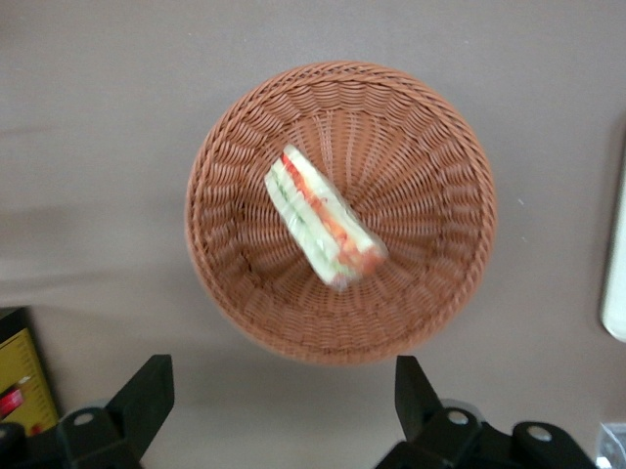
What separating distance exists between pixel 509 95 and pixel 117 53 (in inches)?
15.45

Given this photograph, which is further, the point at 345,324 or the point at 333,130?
the point at 345,324

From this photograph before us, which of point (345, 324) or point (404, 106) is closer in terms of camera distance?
point (404, 106)

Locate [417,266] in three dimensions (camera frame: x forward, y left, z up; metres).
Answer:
(0.413, -0.111, -0.029)

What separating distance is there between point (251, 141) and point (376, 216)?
14.8 centimetres

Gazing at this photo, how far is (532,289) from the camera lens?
0.43 m

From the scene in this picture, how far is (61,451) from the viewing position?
9.3cm

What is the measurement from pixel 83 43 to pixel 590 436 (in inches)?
29.25

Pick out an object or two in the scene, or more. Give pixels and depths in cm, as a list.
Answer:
- basket [235,283]: 39.9 cm
- sandwich [323,218]: 30.8 cm

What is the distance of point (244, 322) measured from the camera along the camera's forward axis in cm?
38.9

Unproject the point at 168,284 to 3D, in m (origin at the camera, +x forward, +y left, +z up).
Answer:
(0.440, 0.171, -0.053)

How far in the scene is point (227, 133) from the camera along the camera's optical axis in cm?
33.7

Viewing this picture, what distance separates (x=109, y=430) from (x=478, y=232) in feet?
1.11

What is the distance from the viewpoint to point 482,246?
35.9cm

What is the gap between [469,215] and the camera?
368 millimetres

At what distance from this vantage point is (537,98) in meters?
0.38

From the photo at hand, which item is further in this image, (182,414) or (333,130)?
(182,414)

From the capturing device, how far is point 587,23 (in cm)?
36.0
